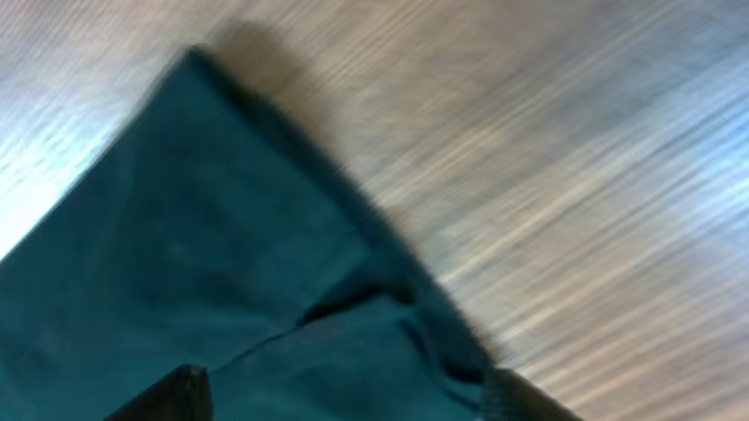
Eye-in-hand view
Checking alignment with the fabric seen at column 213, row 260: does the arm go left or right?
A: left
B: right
A
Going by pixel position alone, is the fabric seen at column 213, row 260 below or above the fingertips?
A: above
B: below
A
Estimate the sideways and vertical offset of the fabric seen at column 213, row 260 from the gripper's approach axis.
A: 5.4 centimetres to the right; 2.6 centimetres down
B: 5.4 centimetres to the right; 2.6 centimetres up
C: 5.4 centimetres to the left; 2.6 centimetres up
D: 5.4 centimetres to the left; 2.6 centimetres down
D
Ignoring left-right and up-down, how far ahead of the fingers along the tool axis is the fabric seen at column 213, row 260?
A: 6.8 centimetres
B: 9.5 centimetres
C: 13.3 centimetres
B
